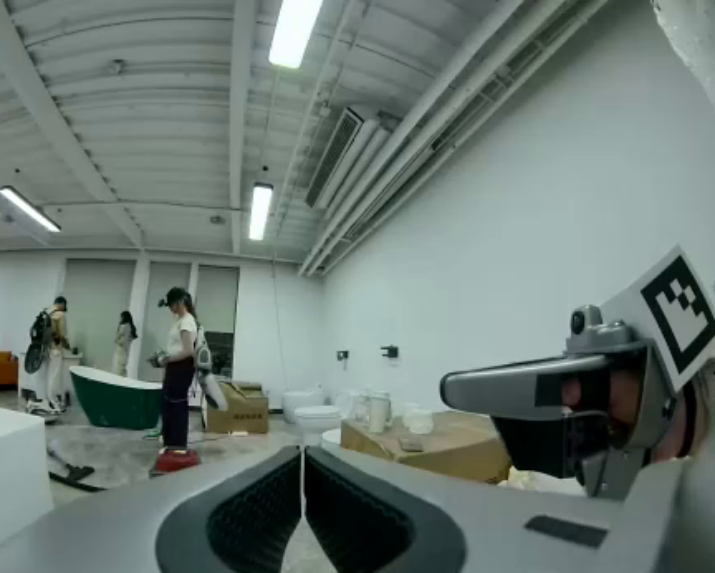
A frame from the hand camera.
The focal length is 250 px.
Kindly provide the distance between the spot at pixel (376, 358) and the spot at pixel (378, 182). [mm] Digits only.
1787
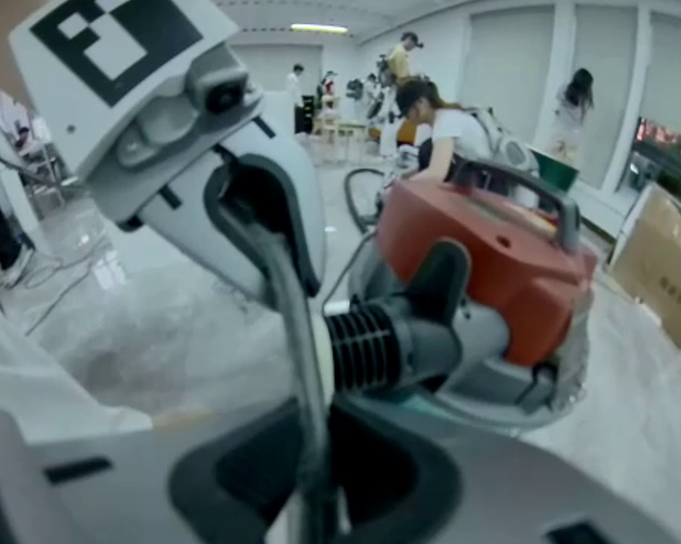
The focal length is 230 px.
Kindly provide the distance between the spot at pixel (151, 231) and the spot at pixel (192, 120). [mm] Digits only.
877
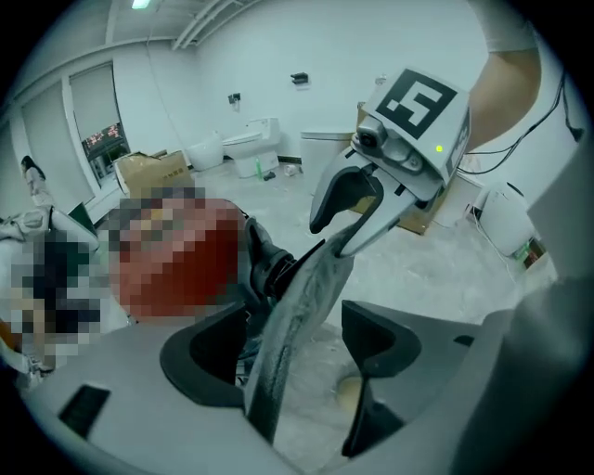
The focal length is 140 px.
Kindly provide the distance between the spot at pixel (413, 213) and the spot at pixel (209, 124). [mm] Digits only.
3474
